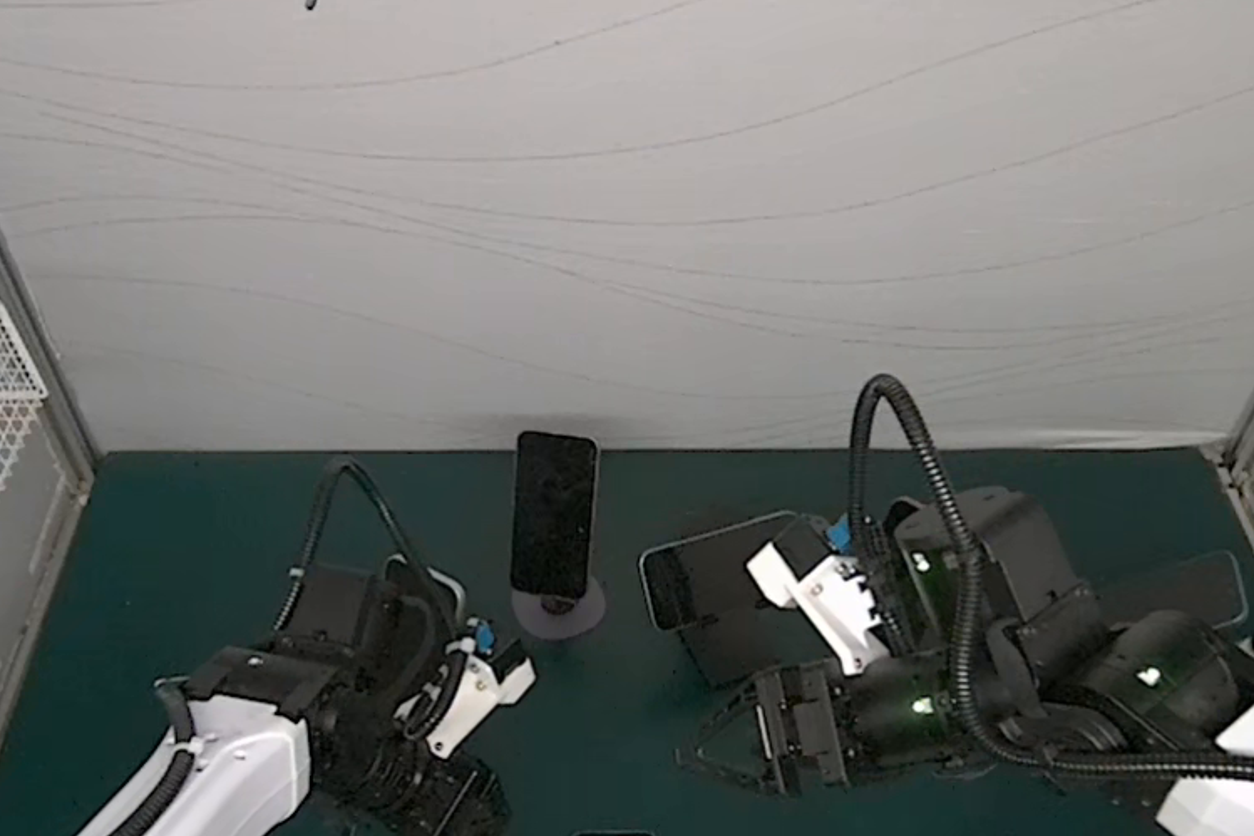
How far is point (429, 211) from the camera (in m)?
1.069
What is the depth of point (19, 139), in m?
1.003
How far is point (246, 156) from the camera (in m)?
1.015
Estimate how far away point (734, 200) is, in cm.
106.6
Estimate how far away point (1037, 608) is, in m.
0.560
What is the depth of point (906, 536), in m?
0.591
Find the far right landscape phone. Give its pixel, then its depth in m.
(1207, 592), 0.939 m
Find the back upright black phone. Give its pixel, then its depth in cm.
(551, 543), 106.7 cm
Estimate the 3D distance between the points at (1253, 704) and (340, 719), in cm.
43.5
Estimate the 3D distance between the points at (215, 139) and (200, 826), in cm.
67.8
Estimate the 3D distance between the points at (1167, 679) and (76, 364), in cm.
102.7
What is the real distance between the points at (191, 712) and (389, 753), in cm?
16.0
